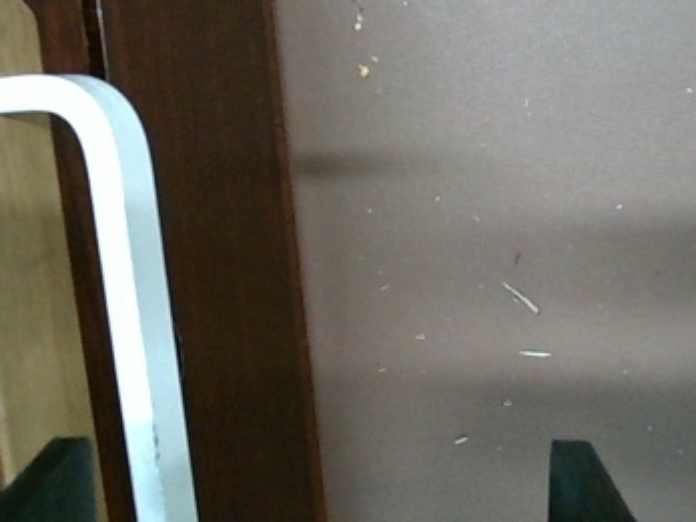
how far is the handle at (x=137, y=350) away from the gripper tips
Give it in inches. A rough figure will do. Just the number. 2
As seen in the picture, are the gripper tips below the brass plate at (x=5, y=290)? yes
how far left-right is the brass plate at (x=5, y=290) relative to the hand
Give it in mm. left 67
